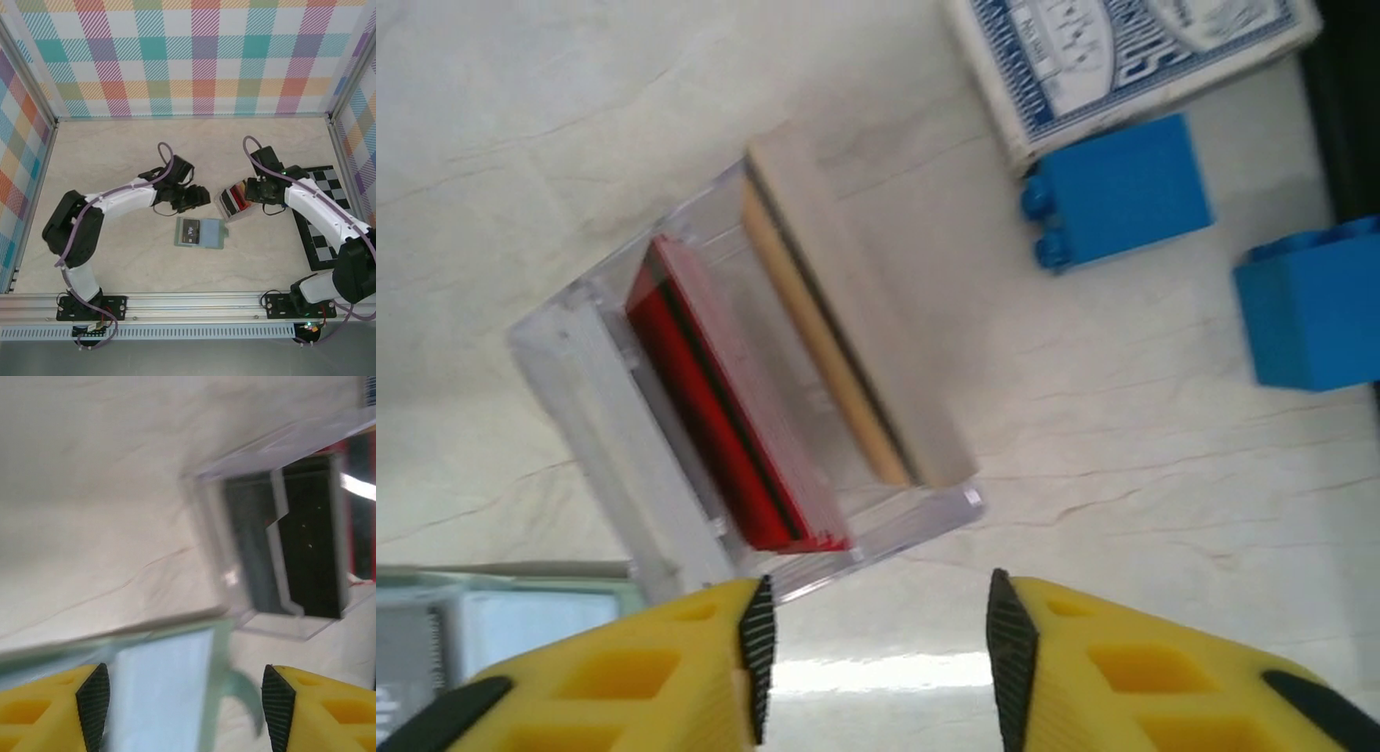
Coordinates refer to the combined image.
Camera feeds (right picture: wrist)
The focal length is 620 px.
Relative to the hand, does the playing-card pack @ (x=1130, y=55) fall on the left or right?
Answer:
Right.
How far forward must the end effector still travel before its fingertips come level with the credit cards @ (x=715, y=423)? Report lengths in cm.
Answer:
7.3 cm.
Right or left: which way to slide the gripper toward the credit cards @ (x=715, y=423)?
Answer:
Left.
What's the depth of the playing-card pack @ (x=1130, y=55) in this frame? Report lengths in cm.
Answer:
17.7 cm.
